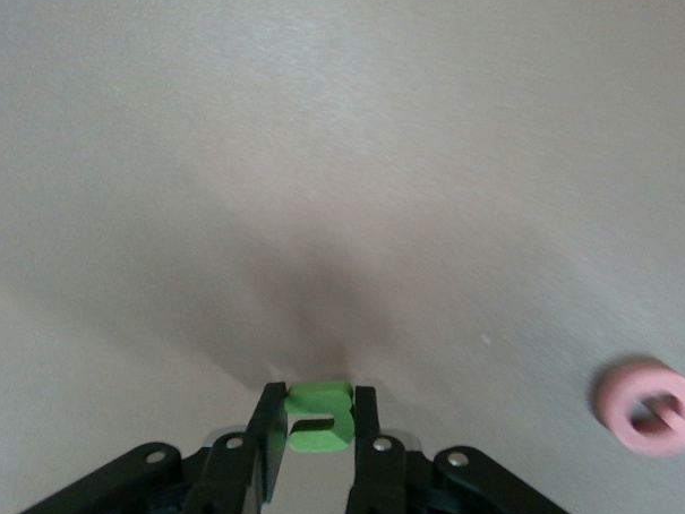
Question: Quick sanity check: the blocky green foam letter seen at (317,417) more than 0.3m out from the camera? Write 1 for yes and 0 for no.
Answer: 0

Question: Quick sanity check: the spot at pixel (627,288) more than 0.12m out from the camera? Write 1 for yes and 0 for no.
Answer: 1

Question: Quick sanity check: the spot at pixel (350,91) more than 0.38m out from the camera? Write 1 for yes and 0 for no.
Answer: 0

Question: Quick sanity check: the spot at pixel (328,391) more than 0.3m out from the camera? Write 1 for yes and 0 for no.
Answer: 0

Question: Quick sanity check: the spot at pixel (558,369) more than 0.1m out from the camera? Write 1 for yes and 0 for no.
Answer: 1

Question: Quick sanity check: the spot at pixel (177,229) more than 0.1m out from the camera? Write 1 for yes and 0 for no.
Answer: 1

